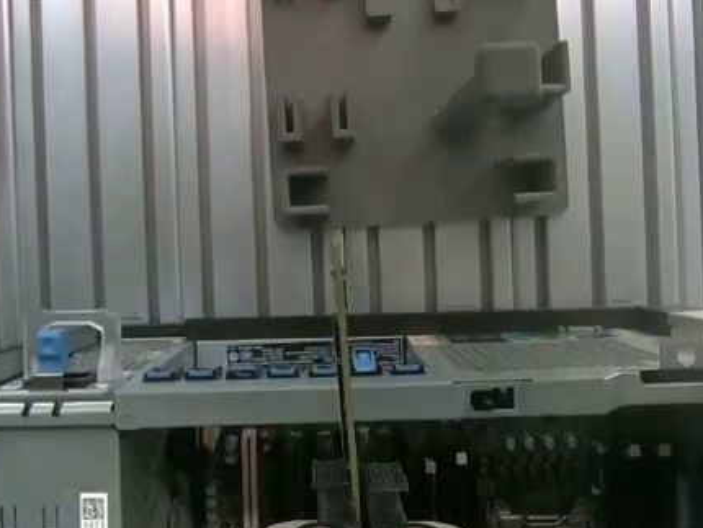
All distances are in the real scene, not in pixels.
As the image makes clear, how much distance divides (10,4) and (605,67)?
432 millimetres

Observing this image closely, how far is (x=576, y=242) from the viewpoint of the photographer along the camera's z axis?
1.532 feet

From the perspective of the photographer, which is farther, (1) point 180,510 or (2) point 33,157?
(2) point 33,157

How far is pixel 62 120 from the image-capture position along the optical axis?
0.453 meters

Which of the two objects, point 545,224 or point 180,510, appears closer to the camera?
point 180,510

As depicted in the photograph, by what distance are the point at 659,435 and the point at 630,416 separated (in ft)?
0.073

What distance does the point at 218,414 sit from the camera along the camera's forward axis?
29.4 centimetres

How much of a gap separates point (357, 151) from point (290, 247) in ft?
0.272

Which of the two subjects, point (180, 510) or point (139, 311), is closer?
point (180, 510)

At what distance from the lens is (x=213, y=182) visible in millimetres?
458

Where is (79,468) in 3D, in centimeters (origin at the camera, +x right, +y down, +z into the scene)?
(-12.7, 9.5, 29.6)

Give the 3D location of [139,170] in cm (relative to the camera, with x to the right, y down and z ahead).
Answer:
(-15.2, -6.7, 45.6)

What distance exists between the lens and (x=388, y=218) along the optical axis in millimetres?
458

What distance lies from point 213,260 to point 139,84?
138 mm

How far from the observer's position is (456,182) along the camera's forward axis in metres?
0.459

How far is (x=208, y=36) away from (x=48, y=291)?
21.7 cm

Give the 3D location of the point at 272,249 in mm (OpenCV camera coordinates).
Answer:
(-57, -11, 460)

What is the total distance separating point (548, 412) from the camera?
0.982 ft

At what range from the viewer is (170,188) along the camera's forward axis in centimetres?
45.7

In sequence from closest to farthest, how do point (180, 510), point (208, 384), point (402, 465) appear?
point (208, 384) → point (180, 510) → point (402, 465)

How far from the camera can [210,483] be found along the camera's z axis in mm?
441

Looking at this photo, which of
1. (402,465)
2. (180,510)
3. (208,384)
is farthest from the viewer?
(402,465)

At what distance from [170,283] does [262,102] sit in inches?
5.72
